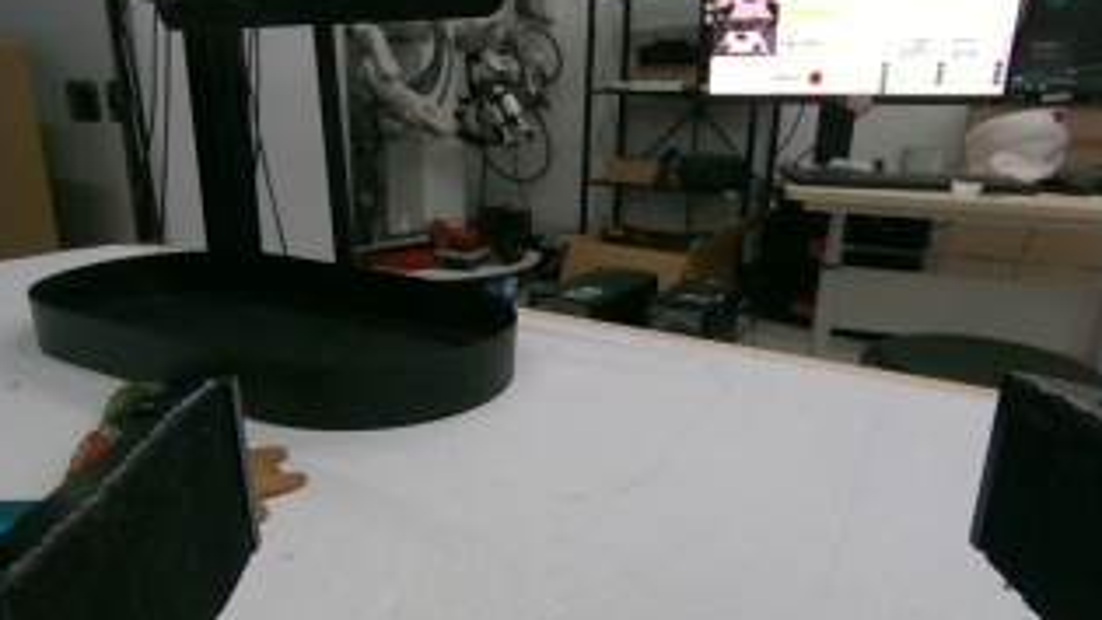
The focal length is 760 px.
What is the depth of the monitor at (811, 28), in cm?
148.3
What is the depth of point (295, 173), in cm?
227.6
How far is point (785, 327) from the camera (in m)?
2.877
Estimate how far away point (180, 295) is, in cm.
51.1
